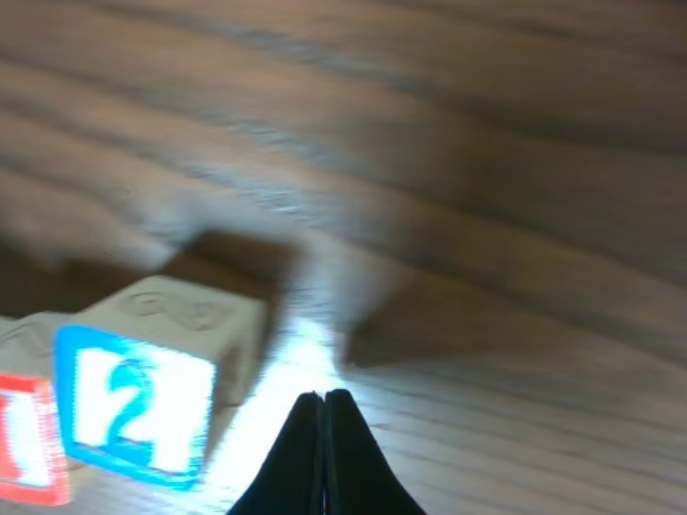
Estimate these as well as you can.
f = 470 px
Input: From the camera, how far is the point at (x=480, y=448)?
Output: about 4.3in
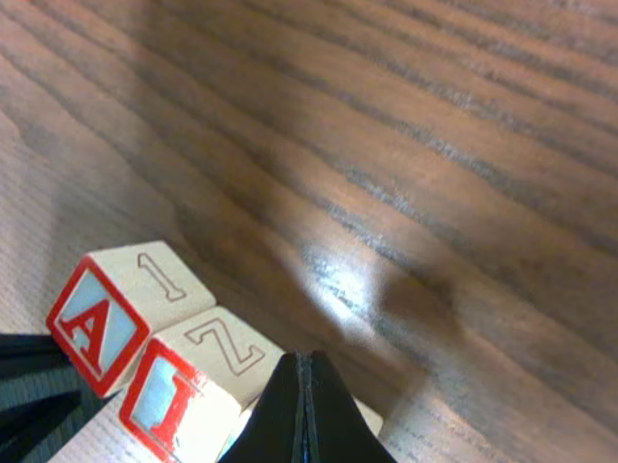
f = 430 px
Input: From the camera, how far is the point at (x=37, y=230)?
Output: about 6.4in
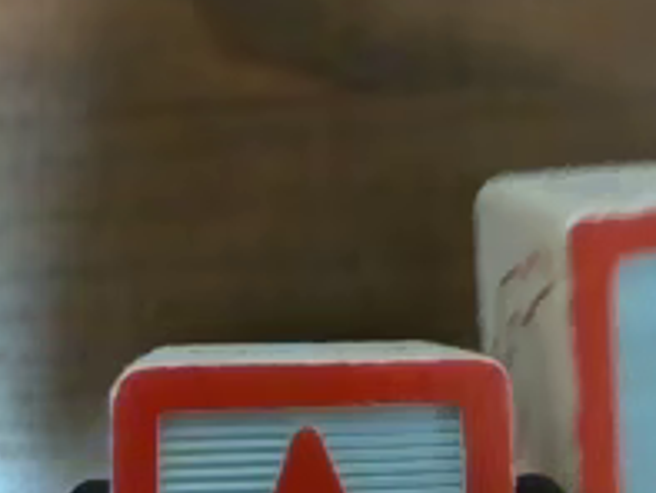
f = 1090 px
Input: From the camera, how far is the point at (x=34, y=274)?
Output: about 4.5in
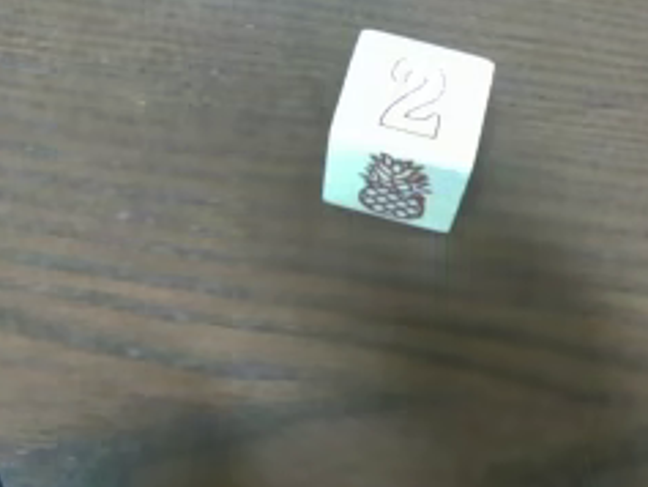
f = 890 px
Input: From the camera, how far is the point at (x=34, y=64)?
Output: about 8.6in
